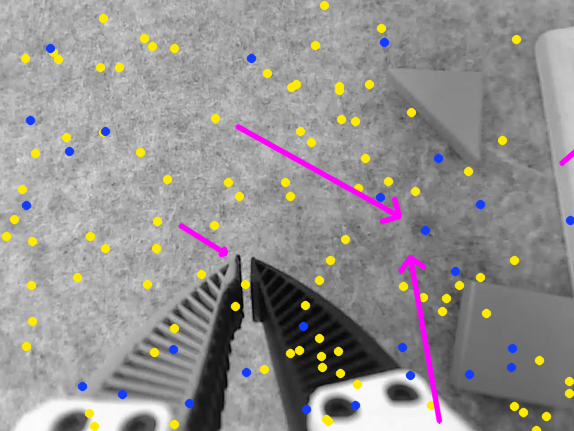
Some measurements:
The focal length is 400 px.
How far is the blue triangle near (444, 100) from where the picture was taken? About 14.7 cm.
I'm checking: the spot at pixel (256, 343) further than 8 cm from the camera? Yes.
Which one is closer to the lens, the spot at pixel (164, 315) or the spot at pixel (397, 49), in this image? The spot at pixel (164, 315).
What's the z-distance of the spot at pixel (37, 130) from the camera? About 18.3 cm.
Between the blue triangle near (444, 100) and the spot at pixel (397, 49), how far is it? About 3.3 cm.
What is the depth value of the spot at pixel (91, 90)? About 18.3 cm.
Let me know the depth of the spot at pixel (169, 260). About 16.3 cm.
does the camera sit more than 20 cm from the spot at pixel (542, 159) No.
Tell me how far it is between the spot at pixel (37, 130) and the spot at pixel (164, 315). About 13.5 cm.
